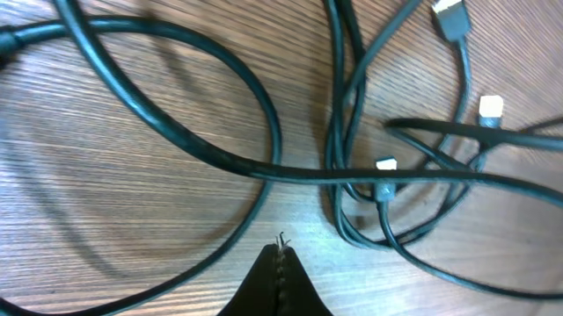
From the camera's view, which side of the gripper is the plug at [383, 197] on, right or left? Answer: Right.
To set a cup down as far from the plug as possible, which side of the image should it go on, right or left? Answer: Left.
Trimming the picture strip by strip from its top, does the connector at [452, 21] survive longer than the plug? Answer: No.
